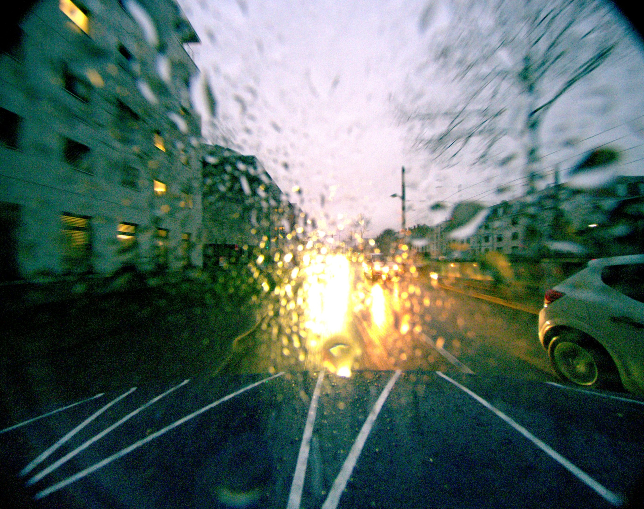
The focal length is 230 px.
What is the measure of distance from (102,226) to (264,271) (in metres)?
10.3

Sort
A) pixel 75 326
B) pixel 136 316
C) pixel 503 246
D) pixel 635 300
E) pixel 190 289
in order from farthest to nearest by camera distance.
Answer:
pixel 503 246 → pixel 190 289 → pixel 136 316 → pixel 75 326 → pixel 635 300

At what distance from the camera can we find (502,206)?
50.5 m

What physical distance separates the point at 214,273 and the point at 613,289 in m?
19.5

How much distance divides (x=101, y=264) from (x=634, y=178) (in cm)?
6973

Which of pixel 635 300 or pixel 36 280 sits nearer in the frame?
pixel 635 300

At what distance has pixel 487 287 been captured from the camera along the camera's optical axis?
313 inches

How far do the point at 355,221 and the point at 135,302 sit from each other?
40909 millimetres

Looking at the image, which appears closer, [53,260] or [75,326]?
[75,326]

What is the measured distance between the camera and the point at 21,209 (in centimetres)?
888

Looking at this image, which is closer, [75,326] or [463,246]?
[75,326]

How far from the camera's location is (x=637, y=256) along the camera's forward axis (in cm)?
426

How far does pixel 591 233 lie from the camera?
16.5 ft

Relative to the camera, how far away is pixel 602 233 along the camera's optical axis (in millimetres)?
4873

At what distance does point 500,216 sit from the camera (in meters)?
50.3

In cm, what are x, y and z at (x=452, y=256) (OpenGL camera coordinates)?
(3064, 11, -5364)

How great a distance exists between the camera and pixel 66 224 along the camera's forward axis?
10689 mm

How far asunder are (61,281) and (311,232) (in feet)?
129

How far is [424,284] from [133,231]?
57.4 ft

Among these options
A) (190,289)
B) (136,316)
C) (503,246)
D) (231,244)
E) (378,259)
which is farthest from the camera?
(503,246)

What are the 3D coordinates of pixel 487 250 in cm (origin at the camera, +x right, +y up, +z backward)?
(4065, 164, -5592)

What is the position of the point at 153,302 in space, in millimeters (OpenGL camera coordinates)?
(-5048, -1343, -6725)

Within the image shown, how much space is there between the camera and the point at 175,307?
21.4ft
